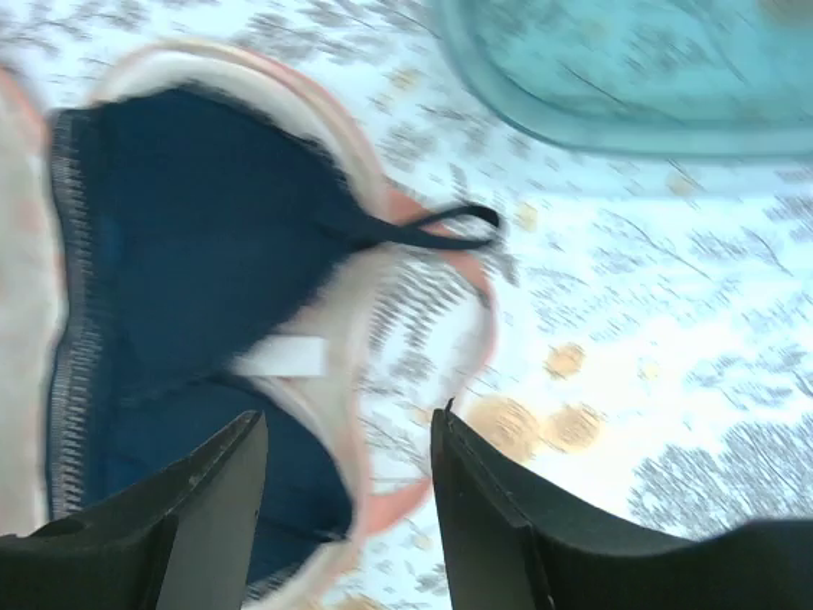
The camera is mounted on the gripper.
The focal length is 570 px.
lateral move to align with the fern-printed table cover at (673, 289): Right: 17.1 centimeters.
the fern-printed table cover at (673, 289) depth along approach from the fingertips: 13.7 centimeters.
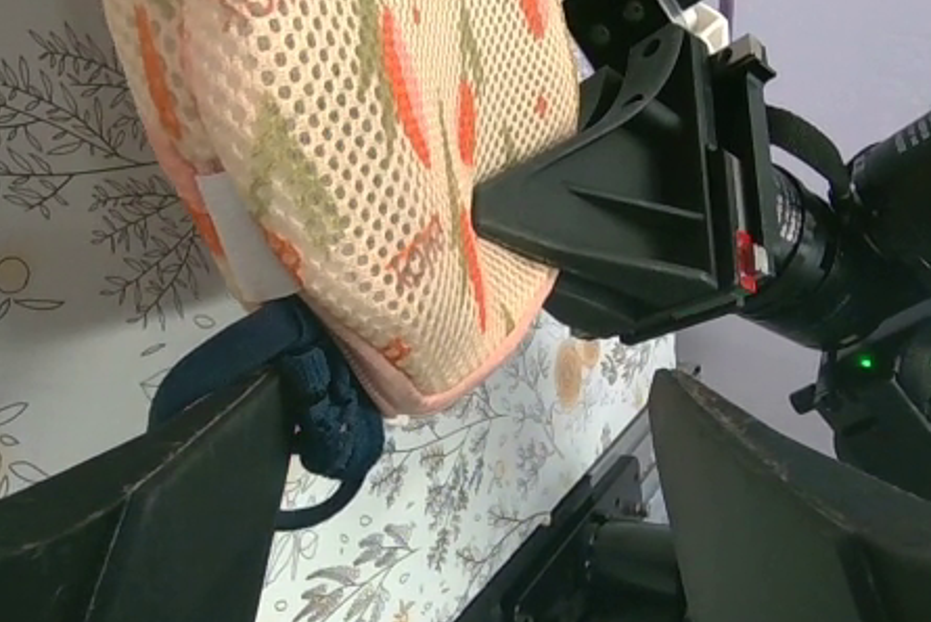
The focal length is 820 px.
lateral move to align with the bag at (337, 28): Left: 2.1 centimeters.
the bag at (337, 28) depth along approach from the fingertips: 3.6 centimeters.
